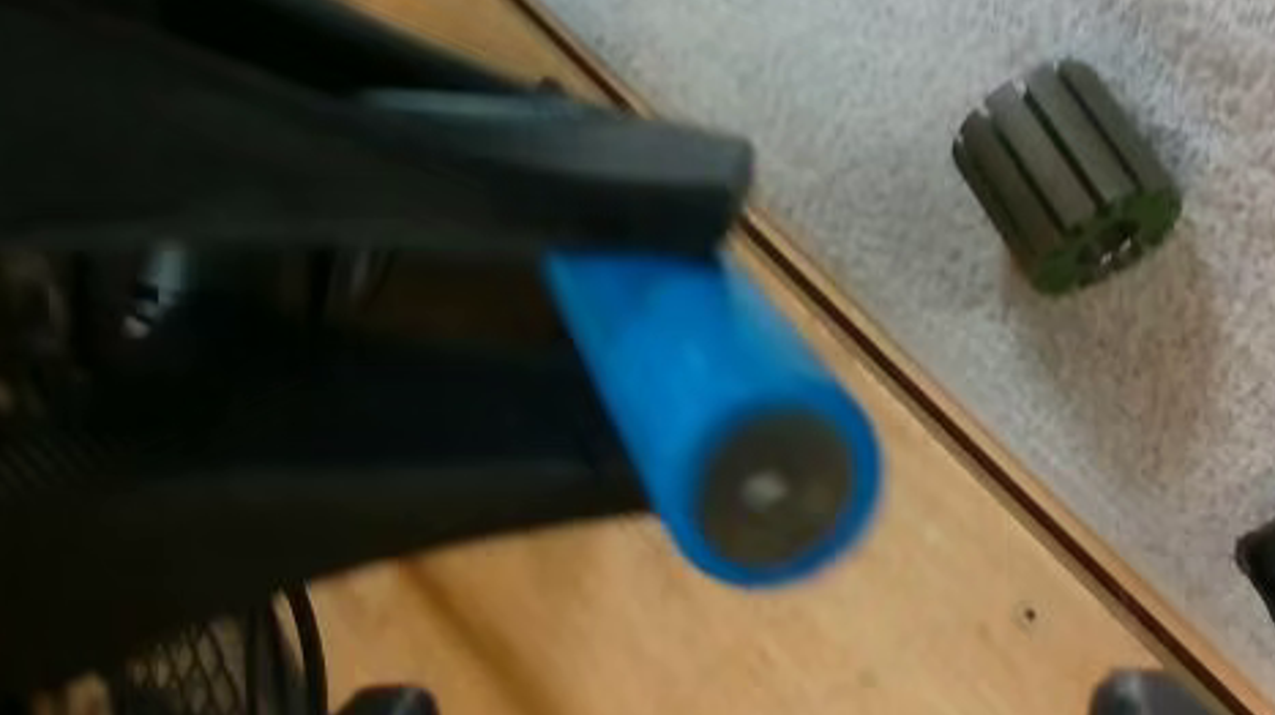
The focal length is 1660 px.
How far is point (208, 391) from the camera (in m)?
0.173
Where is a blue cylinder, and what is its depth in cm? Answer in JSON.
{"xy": [754, 451], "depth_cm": 13.1}
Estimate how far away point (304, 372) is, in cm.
17.6
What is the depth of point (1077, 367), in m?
0.416
